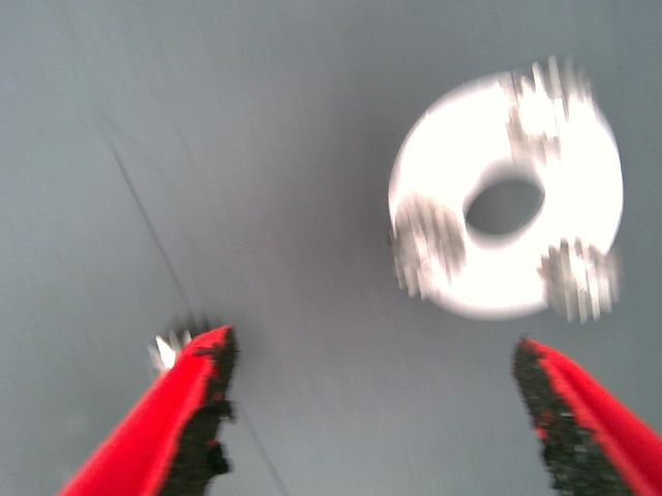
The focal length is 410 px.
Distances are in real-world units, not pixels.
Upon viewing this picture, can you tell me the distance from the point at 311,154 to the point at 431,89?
80mm

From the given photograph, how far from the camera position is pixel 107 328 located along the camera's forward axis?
11.64 inches

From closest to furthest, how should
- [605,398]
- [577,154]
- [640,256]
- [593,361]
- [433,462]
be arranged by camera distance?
1. [605,398]
2. [577,154]
3. [640,256]
4. [593,361]
5. [433,462]

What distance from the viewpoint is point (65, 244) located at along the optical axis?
0.273 m

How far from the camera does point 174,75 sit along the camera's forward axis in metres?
0.234

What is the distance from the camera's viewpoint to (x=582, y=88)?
0.231 metres

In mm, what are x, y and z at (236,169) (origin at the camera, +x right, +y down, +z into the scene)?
(-64, -52, 253)

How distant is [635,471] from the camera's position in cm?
6.1

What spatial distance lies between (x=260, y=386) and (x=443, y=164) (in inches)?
8.34

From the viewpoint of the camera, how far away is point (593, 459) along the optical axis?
66 mm

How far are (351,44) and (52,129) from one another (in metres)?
0.189

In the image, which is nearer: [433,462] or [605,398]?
[605,398]

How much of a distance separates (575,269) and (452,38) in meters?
0.160

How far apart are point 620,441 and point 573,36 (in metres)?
0.235

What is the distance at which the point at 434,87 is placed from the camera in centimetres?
23.4

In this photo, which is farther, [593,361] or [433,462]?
[433,462]

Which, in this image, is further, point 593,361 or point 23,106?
point 593,361

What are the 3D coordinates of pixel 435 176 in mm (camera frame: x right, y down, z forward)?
(60, -48, 249)

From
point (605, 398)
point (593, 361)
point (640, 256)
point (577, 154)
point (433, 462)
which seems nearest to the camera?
point (605, 398)

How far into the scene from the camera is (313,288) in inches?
11.07

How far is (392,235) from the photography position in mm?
265

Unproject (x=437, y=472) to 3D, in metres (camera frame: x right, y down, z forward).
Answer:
(0.084, 0.187, 0.341)

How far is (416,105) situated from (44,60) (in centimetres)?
21.8
